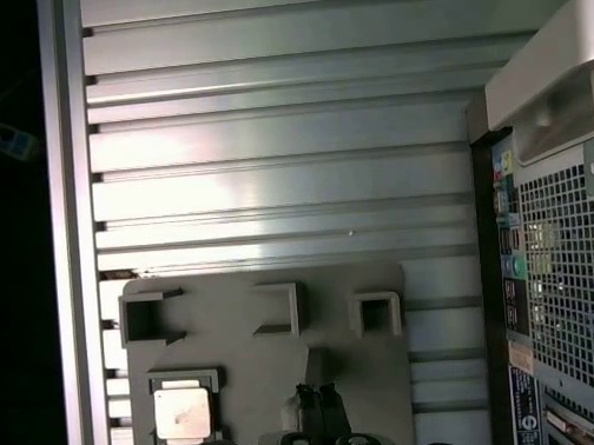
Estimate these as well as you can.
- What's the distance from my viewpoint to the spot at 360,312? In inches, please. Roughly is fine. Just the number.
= 12
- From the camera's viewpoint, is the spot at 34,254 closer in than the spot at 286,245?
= No
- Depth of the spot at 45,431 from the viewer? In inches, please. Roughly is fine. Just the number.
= 47
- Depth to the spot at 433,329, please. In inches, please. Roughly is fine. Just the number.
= 14
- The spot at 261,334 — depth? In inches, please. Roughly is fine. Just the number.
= 13
